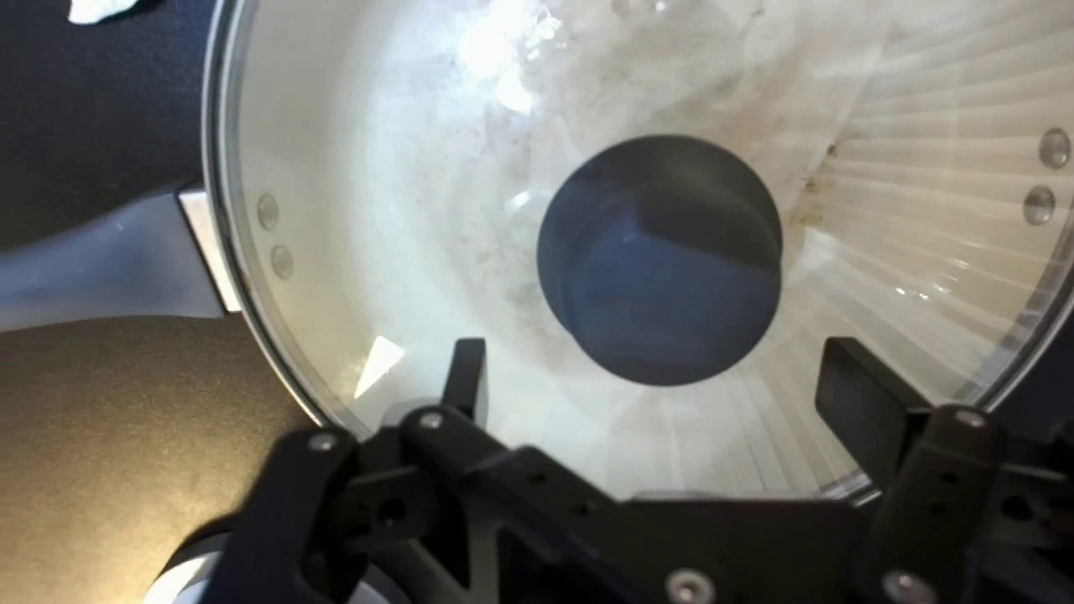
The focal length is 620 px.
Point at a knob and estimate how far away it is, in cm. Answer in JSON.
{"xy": [663, 255], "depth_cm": 14.2}
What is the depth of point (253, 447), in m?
0.318
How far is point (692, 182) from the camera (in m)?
0.144
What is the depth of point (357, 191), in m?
0.253
